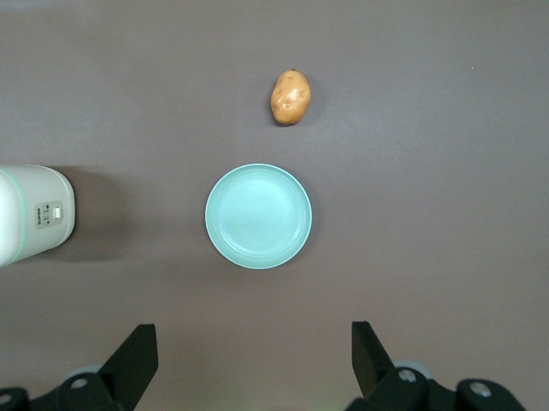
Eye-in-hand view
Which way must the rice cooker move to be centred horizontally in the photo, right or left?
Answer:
right
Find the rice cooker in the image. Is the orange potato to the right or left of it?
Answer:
right
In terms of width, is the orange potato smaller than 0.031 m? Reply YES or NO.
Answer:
NO
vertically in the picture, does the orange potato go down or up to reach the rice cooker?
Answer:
down
